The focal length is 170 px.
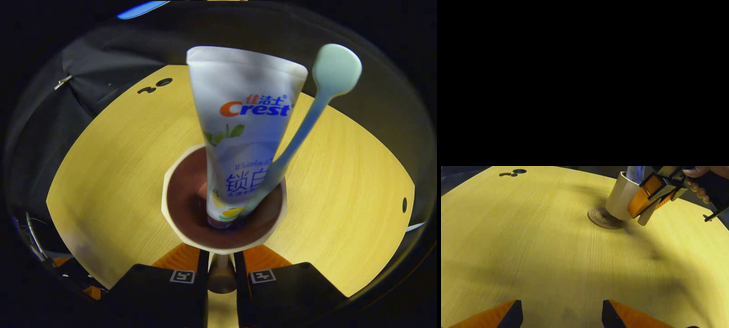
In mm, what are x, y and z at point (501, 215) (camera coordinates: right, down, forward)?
(-178, -74, 315)

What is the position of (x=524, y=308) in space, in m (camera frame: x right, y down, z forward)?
(-0.076, 0.094, 0.193)

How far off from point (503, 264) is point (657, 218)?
437 mm

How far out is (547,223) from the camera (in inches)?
13.12

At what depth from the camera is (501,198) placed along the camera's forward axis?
360 mm

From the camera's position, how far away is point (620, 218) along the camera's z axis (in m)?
0.356

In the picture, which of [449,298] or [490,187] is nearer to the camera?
[449,298]

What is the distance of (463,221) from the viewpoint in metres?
0.270

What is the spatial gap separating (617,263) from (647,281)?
66 millimetres

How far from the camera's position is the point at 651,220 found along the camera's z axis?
1.460 feet

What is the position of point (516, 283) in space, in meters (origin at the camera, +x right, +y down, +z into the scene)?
(-0.095, 0.062, 0.217)

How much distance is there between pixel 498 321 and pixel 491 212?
297 mm

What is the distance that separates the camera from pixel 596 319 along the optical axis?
0.207 metres

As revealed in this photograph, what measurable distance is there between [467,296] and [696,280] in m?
0.419

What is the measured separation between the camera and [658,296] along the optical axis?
25.6cm

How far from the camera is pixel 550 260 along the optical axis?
264mm

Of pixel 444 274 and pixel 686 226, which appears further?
pixel 686 226

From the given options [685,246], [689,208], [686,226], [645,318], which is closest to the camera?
[645,318]

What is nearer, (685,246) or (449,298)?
(449,298)

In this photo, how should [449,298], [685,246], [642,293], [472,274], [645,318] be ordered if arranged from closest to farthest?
1. [645,318]
2. [449,298]
3. [472,274]
4. [642,293]
5. [685,246]

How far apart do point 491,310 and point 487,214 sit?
0.270 metres

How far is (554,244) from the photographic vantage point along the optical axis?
0.961ft

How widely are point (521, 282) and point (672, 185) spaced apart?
0.306 meters
